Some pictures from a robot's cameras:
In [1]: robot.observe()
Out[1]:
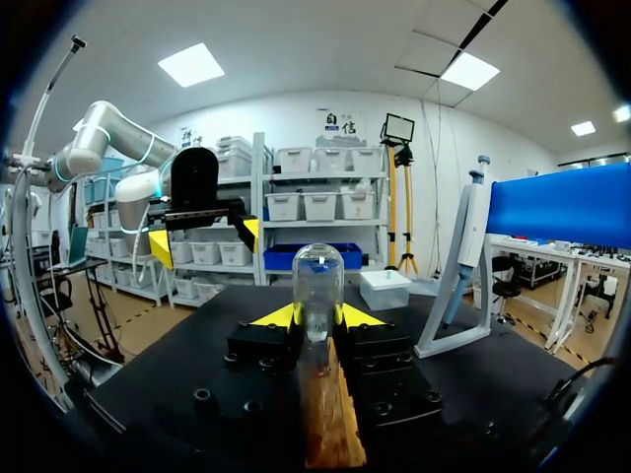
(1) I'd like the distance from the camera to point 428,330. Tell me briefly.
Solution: The camera is separated from point 428,330 by 0.26 meters.
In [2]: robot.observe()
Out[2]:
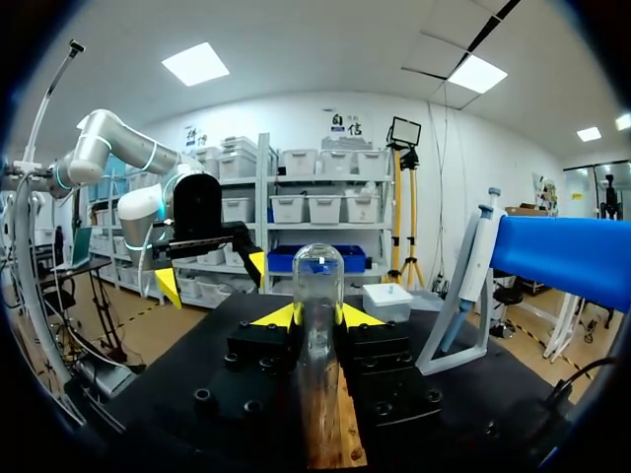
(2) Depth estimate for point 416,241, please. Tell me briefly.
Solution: Point 416,241 appears at a camera distance of 2.30 meters.
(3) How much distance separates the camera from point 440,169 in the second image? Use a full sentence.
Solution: The distance from the camera to point 440,169 in the second image comes out to 2.25 meters.
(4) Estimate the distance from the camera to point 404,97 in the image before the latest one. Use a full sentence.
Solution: Measured from the camera, point 404,97 in the image before the latest one is 2.24 meters away.
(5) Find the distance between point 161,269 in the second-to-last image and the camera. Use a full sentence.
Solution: From where the picture was taken, point 161,269 in the second-to-last image is about 2.08 meters away.
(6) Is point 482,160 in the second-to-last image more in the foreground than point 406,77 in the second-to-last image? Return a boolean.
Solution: true
